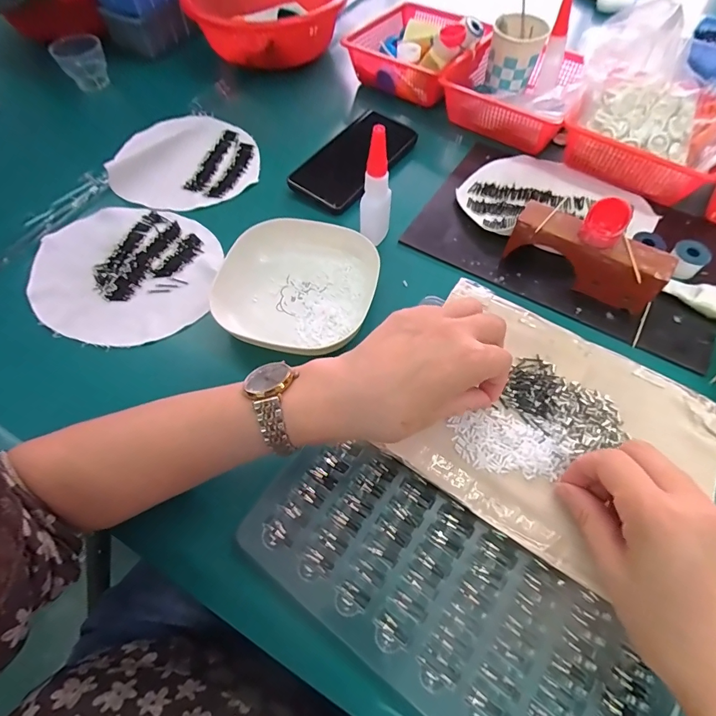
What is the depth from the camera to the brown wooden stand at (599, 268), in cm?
37.4
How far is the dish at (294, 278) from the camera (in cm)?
37.7
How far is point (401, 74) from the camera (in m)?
0.512
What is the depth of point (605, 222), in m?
0.325
